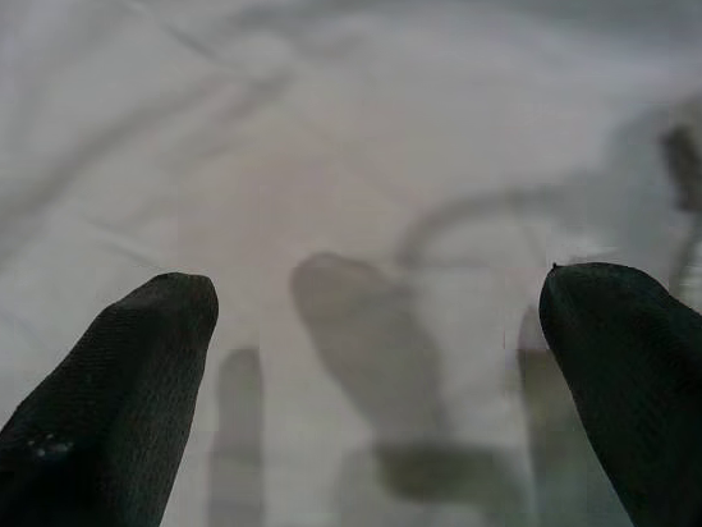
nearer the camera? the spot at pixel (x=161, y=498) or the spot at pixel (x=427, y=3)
the spot at pixel (x=161, y=498)

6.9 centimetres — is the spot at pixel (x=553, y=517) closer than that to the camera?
no

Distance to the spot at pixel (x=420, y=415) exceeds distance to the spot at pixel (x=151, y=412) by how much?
5.2 centimetres

